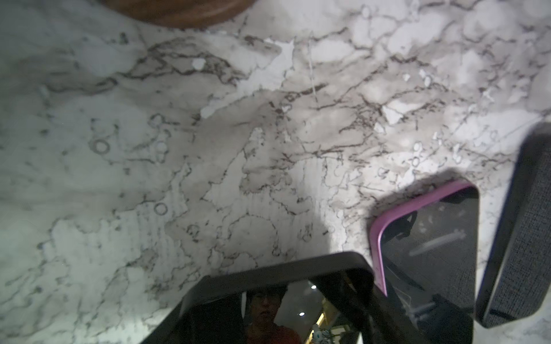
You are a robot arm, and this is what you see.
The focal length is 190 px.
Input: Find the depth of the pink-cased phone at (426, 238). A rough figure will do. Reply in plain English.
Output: It's roughly 11 centimeters from the lens.
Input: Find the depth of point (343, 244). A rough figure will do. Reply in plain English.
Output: It's roughly 10 centimeters from the lens.
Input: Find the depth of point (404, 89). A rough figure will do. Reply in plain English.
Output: It's roughly 9 centimeters from the lens.
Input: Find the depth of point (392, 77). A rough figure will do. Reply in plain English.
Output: It's roughly 9 centimeters from the lens.
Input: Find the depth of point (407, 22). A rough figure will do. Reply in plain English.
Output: It's roughly 9 centimeters from the lens.
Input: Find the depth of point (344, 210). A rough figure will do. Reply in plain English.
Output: It's roughly 10 centimeters from the lens.
